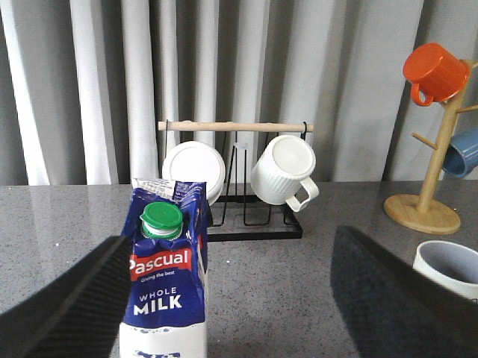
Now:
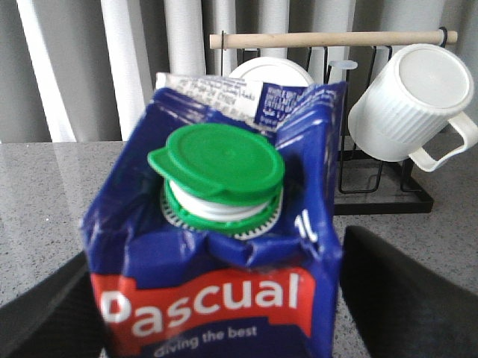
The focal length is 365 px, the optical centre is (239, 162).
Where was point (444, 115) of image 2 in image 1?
[296, 179]
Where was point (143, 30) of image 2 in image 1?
[109, 105]
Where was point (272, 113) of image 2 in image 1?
[179, 194]
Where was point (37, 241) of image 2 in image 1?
[31, 260]
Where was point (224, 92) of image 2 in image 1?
[160, 186]
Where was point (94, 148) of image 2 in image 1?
[65, 190]
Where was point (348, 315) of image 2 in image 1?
[236, 299]
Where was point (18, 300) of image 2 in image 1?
on the gripper
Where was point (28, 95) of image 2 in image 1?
[12, 148]
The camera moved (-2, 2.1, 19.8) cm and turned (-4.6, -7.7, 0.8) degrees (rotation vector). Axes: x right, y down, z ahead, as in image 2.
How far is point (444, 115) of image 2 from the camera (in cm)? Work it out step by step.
Match in image 1: (296, 179)
Lens distortion: small
With the camera's turn undone = (296, 179) rotated by (4.6, 7.7, -0.8) degrees = (348, 149)
Shift in x = 348 - 444 = -96 px
Pixels from centre = 348 - 239 = 109 px
Depth = (focal length * move right - pixels from centre * move ahead) / shift = (365 * (-2) - 109 * 19.8) / (-96) = (-730 - 2158.2) / (-96) = -2888.2 / (-96) = 30.1 cm
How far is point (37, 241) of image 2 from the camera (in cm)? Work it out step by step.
Match in image 1: (31, 260)
Lens distortion: small
With the camera's turn undone = (31, 260) rotated by (4.6, 7.7, -0.8) degrees = (96, 226)
Shift in x = 96 - 37 = 59 px
Pixels from centre = 96 - 239 = -143 px
Depth = (focal length * move right - pixels from centre * move ahead) / shift = (365 * (-2) - (-143) * 19.8) / 59 = (-730 - (-2831.4)) / 59 = 2101.4 / 59 = 35.6 cm
